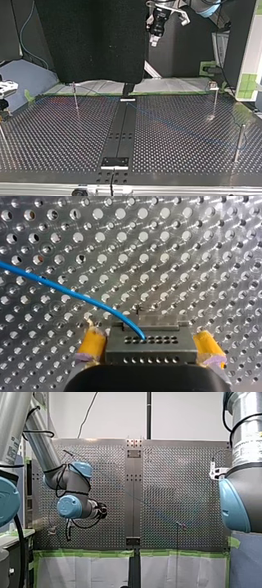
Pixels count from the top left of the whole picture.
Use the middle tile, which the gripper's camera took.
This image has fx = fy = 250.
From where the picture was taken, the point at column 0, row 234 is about 23.3cm away.
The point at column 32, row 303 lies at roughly 25.7cm from the camera.
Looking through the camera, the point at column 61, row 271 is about 24.4cm away.
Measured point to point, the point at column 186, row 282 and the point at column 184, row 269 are 1.3cm apart.
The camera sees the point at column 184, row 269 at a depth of 24.0cm.
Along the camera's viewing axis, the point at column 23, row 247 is 23.8cm out.
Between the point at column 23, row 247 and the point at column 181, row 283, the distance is 15.4cm.
